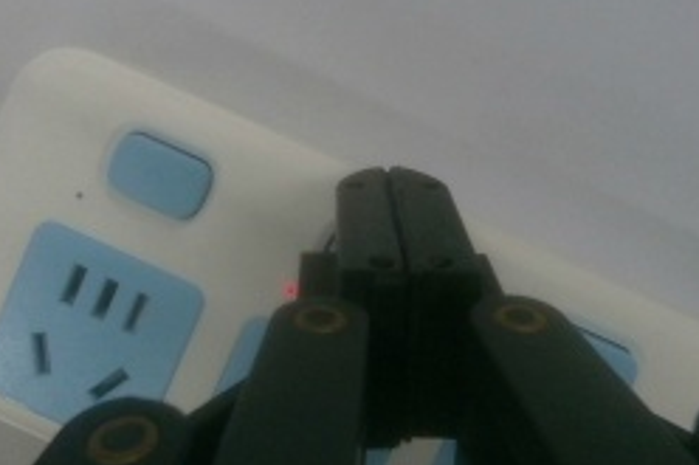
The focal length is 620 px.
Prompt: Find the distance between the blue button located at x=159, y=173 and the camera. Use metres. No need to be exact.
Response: 0.11 metres

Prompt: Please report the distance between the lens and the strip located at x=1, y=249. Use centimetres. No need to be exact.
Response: 11 centimetres

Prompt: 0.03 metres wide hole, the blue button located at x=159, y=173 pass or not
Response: Yes

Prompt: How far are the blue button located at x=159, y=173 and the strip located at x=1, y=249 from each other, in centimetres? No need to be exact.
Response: 3 centimetres

